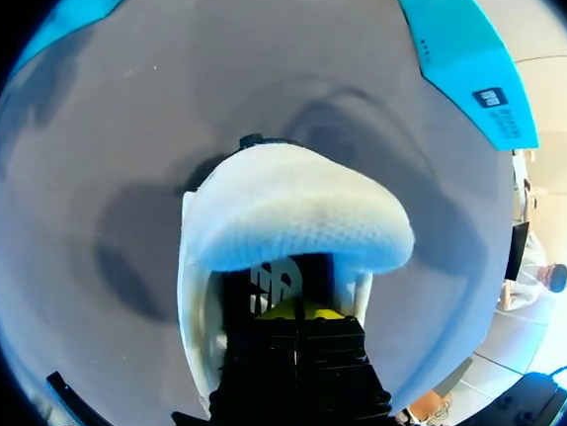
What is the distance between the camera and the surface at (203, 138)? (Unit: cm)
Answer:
13.1 centimeters
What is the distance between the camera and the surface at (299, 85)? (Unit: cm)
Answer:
14.7 centimeters
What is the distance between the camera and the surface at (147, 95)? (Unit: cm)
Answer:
11.4 centimeters
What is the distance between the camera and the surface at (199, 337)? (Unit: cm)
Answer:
5.9 centimeters
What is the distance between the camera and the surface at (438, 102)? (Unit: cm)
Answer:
20.3 centimeters
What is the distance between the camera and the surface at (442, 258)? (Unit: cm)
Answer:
21.7 centimeters
